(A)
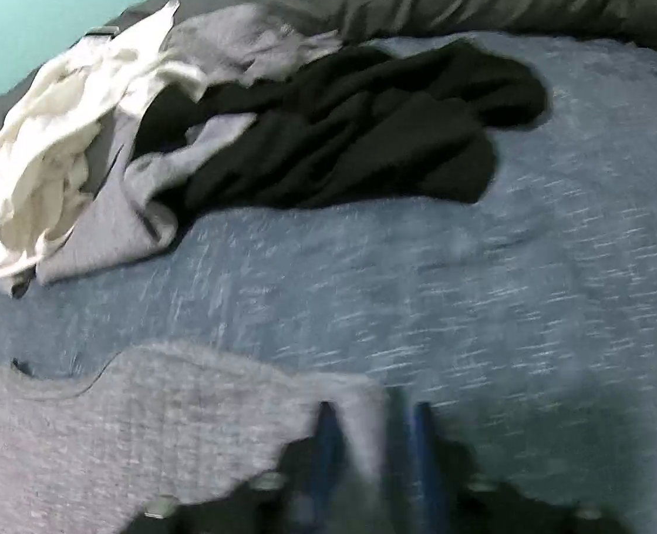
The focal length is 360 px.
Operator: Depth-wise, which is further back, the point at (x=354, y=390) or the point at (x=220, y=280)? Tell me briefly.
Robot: The point at (x=220, y=280) sits farther back.
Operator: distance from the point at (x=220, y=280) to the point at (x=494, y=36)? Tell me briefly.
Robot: 48.3 centimeters or so.
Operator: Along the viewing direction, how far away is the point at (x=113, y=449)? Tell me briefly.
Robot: The depth is 14.4 centimeters.
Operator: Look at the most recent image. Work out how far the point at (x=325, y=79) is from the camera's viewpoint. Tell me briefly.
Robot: It's 27.5 centimeters away.
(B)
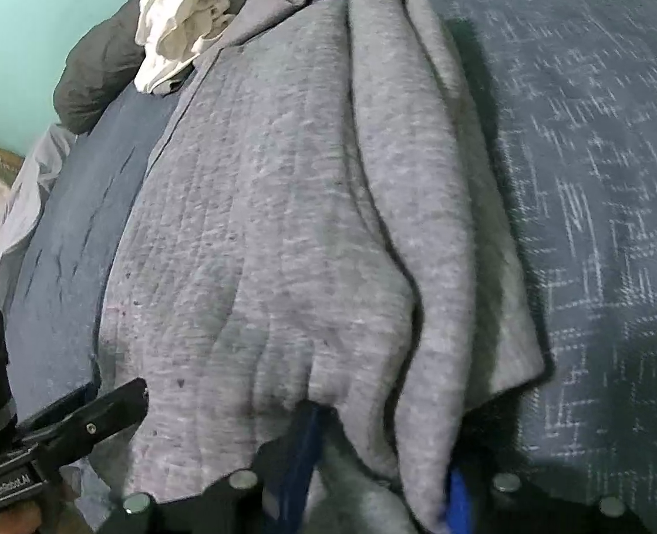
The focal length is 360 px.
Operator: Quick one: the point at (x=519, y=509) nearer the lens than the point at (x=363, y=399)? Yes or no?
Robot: Yes.
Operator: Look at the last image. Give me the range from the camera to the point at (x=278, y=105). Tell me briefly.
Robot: Looks like 16.6 centimeters.
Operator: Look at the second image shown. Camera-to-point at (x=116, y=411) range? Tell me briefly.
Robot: Maybe 14.2 centimeters.
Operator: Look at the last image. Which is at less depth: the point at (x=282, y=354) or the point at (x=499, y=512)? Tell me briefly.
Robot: The point at (x=499, y=512), by the look of it.
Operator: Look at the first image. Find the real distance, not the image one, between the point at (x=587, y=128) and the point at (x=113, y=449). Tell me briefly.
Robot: It's about 41.2 centimeters.
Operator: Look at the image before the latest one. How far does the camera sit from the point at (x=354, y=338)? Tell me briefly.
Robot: Roughly 16.9 centimeters from the viewpoint.
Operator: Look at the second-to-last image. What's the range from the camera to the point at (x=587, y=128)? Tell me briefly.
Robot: Roughly 24.3 centimeters from the viewpoint.
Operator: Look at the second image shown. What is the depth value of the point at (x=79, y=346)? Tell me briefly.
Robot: Maybe 31.0 centimeters.
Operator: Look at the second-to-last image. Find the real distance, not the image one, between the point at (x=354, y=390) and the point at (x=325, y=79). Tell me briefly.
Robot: About 24.8 centimeters apart.
